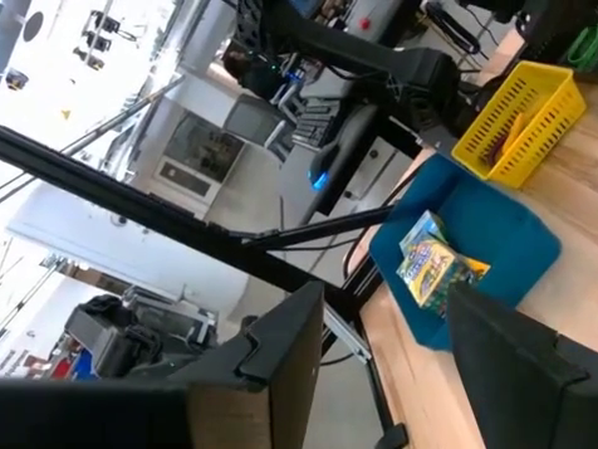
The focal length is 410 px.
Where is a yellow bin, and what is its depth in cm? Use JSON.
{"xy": [529, 93], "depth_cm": 56.3}
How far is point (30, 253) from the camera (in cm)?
409.7
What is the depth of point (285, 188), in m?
1.330
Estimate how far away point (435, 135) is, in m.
0.719
